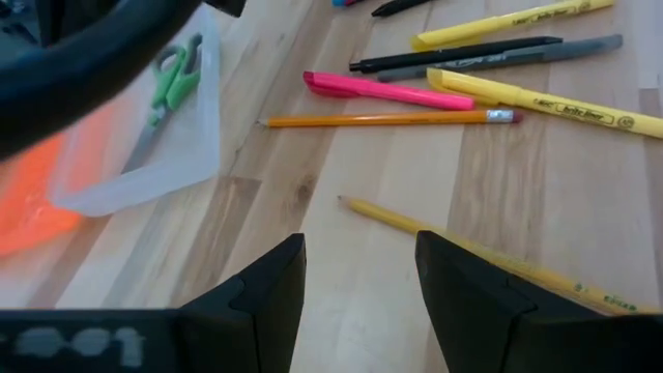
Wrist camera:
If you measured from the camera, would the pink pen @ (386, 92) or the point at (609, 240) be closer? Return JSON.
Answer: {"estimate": "point at (609, 240)"}
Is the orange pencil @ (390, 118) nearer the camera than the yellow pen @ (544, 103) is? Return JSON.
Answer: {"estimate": false}
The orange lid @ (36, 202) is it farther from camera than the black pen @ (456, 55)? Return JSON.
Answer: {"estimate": true}
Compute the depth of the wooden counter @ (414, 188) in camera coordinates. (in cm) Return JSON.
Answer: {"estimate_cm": 20.5}
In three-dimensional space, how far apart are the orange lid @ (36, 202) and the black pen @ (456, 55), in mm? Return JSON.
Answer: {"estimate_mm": 383}
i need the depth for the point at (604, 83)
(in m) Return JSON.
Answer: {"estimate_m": 0.200}
